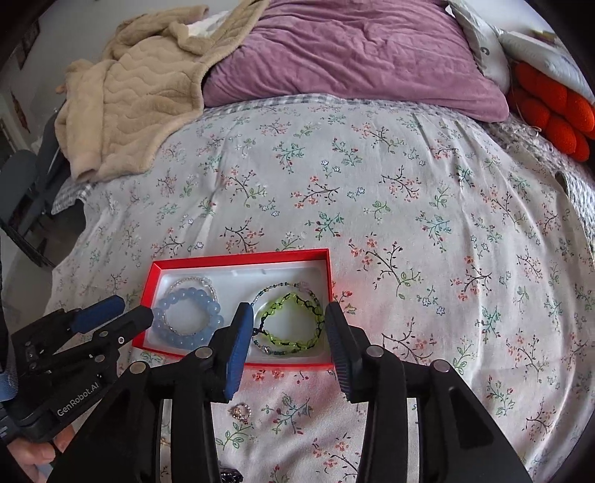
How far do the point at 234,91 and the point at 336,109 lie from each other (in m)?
0.295

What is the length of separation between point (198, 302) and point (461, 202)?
1.067 ft

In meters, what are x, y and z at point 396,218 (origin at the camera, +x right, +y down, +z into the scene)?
(0.122, -0.038, 0.243)

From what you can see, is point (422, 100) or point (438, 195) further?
point (422, 100)

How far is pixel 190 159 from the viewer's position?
353 mm

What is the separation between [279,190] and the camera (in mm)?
298

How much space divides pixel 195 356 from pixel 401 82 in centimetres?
56.7

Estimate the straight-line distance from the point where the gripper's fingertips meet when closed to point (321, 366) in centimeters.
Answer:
4.5

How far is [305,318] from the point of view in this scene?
175 mm

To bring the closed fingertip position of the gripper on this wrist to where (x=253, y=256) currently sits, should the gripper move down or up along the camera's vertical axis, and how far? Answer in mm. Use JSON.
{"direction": "up", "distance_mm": 32}

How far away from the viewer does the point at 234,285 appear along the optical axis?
204 mm

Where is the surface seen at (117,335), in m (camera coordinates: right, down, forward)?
(-0.117, 0.057, 0.113)

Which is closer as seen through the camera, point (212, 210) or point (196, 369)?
point (196, 369)

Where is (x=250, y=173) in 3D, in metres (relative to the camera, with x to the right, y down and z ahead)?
(-0.059, -0.114, 0.316)

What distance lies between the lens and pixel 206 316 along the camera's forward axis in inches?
7.28

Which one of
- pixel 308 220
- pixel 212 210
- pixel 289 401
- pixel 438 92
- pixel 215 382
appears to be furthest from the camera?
pixel 438 92

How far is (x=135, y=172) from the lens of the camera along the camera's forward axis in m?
0.390

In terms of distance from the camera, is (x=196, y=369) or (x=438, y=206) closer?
(x=196, y=369)

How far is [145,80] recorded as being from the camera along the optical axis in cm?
46.1

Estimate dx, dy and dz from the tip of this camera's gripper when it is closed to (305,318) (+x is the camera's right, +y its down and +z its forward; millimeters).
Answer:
(10, 16, 45)

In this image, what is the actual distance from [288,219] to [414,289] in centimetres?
16.2

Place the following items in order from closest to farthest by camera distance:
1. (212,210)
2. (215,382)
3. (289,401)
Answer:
1. (215,382)
2. (289,401)
3. (212,210)

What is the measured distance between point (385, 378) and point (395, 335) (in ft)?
0.468

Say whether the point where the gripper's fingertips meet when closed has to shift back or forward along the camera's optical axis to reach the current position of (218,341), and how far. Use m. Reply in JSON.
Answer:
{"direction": "back", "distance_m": 0.044}

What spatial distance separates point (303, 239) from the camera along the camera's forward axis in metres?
0.254

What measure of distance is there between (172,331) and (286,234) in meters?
0.160

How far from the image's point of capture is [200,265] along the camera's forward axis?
0.210 metres
